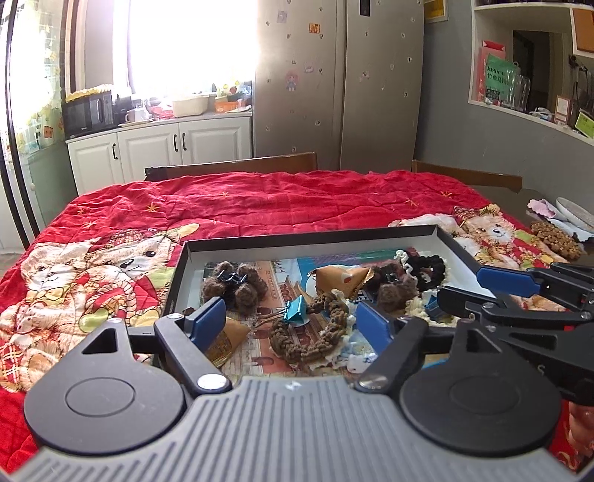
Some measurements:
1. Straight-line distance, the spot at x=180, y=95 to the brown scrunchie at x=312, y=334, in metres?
around 1.83 metres
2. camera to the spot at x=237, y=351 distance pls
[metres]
around 0.21 metres
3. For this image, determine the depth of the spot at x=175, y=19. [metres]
around 1.49 metres
